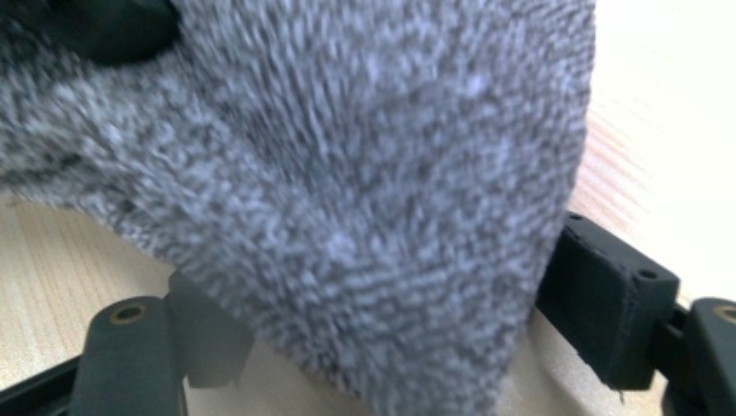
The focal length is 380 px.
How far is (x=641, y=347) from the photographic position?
64 mm

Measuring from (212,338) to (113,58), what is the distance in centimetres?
5.7

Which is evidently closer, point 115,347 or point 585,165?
point 115,347

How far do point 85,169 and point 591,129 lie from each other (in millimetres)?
147

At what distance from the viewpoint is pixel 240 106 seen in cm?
6.7

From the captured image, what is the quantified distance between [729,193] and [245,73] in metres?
0.146

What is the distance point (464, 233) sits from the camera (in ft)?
0.206

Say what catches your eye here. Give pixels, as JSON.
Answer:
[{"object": "cloth", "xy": [348, 189]}]

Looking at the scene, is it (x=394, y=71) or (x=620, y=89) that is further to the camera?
(x=620, y=89)

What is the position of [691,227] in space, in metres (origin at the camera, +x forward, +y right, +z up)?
(0.112, 0.097, -0.006)

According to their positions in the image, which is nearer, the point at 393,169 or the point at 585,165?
the point at 393,169

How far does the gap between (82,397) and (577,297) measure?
81 mm

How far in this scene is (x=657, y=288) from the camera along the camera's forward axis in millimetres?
61

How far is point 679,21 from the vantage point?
16.1 cm

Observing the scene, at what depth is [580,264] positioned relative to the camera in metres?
0.072

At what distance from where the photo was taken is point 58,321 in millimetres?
100

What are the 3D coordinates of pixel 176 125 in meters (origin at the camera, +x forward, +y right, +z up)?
(0.072, -0.036, 0.016)

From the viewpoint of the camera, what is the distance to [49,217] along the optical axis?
0.381ft
